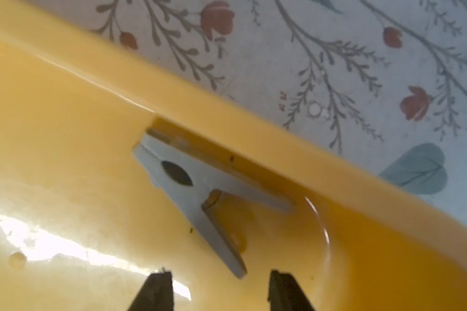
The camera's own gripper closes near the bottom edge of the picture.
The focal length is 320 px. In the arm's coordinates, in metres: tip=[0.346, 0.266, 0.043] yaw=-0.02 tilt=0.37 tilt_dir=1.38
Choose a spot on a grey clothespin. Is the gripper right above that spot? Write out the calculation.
Grey clothespin: at (192, 180)
Spot straight below the gripper: (217, 257)
Offset right in the picture ≈ -0.009 m
Offset up in the picture ≈ 0.028 m
Picture right, in the arm's axes = (cos(yaw), sin(yaw)) = (cos(-0.02), sin(-0.02)) = (1.000, -0.020)
Picture up, in the arm's axes = (-sin(yaw), cos(yaw)) = (0.020, 1.000)
Move = offset right × picture right + offset up × picture up = -0.009 × (1.000, -0.020) + 0.028 × (0.020, 1.000) = (-0.008, 0.028) m
Target = tip + move = (0.346, 0.266) + (-0.008, 0.028) = (0.338, 0.294) m
Length of the move = √((-0.008)² + 0.028²) = 0.029 m
Lined up (within 0.02 m)? 0.029 ≥ 0.02, so no
